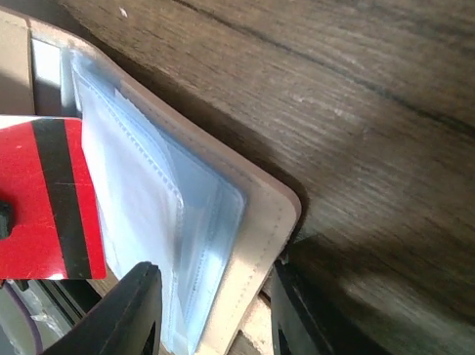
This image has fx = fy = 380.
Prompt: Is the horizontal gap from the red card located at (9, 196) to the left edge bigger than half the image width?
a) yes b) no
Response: b) no

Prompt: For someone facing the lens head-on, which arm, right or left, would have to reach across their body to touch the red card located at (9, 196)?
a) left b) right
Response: a) left

